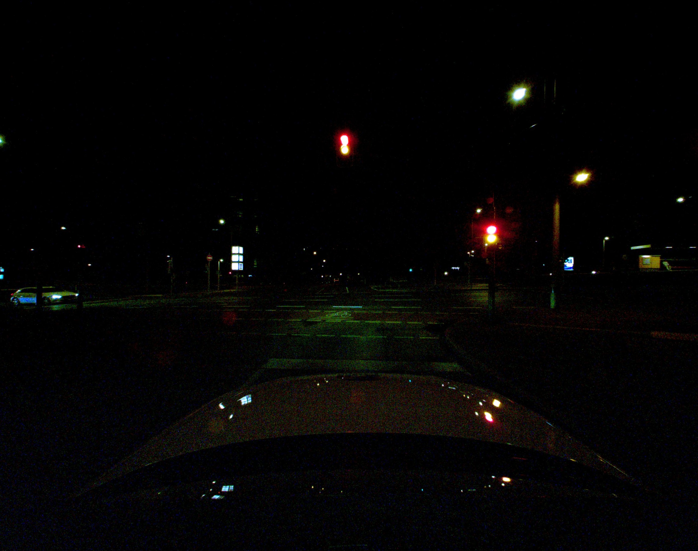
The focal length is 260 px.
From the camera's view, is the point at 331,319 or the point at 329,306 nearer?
the point at 331,319

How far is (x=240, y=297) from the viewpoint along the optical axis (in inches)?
828

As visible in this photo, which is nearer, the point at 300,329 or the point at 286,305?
the point at 300,329

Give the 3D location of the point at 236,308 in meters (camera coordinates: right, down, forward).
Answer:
(-5.85, 1.68, 12.95)

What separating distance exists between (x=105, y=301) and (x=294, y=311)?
2181 centimetres

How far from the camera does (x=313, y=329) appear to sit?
7628mm

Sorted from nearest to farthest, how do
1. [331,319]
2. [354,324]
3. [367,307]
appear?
[354,324] → [331,319] → [367,307]

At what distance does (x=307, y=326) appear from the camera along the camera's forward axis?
8036 mm

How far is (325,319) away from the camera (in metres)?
9.36

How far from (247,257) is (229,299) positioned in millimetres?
42915

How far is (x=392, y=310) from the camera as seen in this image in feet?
39.0

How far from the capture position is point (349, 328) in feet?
25.3

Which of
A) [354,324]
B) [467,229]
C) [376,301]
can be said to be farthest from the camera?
[467,229]

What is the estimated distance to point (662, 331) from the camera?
20.1ft

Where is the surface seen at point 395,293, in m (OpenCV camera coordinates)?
(3.45, 1.56, 21.45)

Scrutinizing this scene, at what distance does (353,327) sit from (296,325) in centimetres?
182

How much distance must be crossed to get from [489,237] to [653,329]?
4.38m

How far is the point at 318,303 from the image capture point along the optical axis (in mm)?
15279

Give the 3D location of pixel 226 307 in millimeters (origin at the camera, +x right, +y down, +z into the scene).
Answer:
(-6680, 1719, 13720)

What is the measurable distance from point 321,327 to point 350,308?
15.7 feet

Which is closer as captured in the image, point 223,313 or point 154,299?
point 223,313

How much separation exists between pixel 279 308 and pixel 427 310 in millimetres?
7105

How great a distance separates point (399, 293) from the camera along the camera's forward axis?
21.4m
